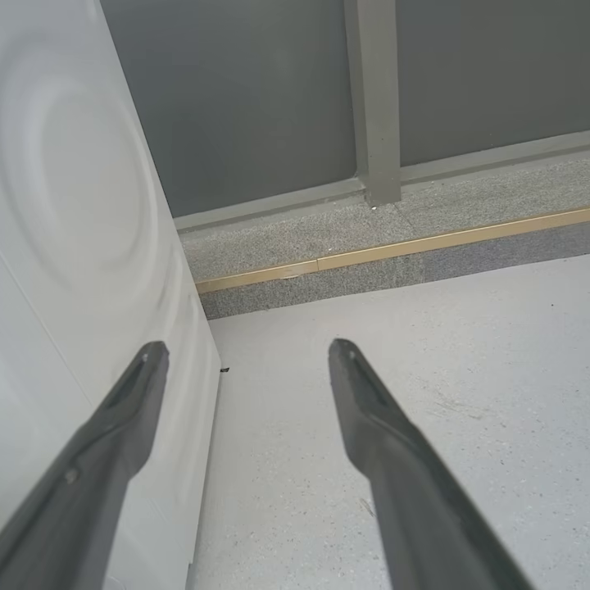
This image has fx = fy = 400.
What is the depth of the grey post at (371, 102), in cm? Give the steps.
Physical size ≈ 10.1 cm
Edge pixels: (353, 103), (398, 101)
Size in pixels = sqrt((398 - 353)^2 + (103 - 101)^2) = 45 px
Depth = focal length * physical size / size in pixels = 400 * 10.1 / 45 = 89.8 cm
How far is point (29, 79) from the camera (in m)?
0.34
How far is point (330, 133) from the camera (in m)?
1.03
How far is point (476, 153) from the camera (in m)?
1.07
